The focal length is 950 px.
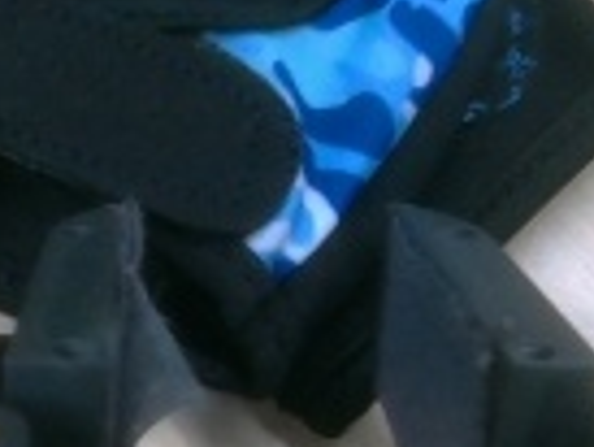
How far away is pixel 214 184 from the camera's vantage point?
0.345ft

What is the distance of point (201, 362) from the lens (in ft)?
0.352

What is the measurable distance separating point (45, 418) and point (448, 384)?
32mm

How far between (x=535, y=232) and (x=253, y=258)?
1.82 inches

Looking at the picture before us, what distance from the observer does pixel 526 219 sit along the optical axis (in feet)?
0.419

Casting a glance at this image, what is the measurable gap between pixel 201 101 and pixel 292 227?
0.70 inches

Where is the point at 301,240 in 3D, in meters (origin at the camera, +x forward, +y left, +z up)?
(0.108, 0.000, -0.002)

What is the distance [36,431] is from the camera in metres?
0.067

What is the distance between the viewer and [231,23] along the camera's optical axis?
118 millimetres

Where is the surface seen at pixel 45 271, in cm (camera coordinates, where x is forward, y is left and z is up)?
(7.7, 2.1, -0.4)

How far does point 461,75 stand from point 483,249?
40 millimetres

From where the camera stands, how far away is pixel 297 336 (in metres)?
0.100

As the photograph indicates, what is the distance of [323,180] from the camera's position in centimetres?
11.2

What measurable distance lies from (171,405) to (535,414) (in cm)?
3.6

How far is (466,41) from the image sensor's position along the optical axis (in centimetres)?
12.1

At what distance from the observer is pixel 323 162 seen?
0.369 feet

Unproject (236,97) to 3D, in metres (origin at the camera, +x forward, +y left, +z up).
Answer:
(0.109, 0.007, 0.015)
